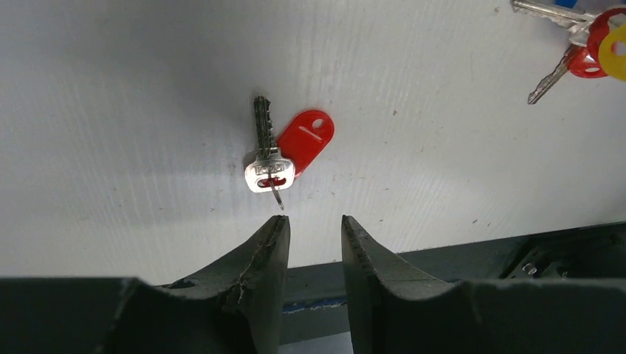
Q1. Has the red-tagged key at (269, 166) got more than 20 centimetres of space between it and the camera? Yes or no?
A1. No.

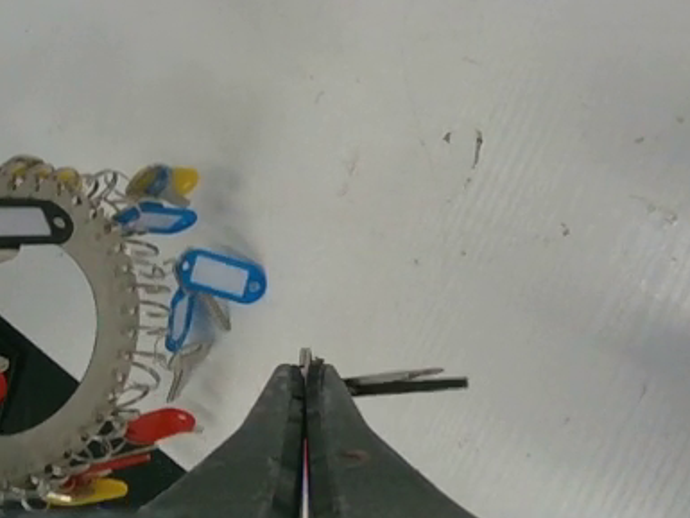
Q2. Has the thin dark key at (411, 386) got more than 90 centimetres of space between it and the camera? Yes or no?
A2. No.

